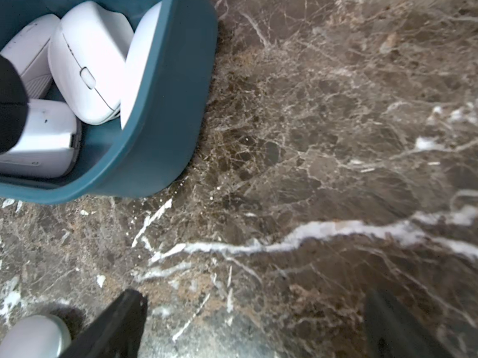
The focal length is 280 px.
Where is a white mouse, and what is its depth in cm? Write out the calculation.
Position in the image: (90, 43)
Edge pixels: (77, 117), (97, 4)
Span in pixels = sqrt((97 - 77)^2 + (117 - 4)^2) = 115 px
True span: about 8.5 cm
Distance from the camera = focal length * true span / span in pixels = 280 * 8.5 / 115 = 20.7 cm
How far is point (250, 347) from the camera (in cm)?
13.9
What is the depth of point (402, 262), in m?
0.126
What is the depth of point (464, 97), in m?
0.135
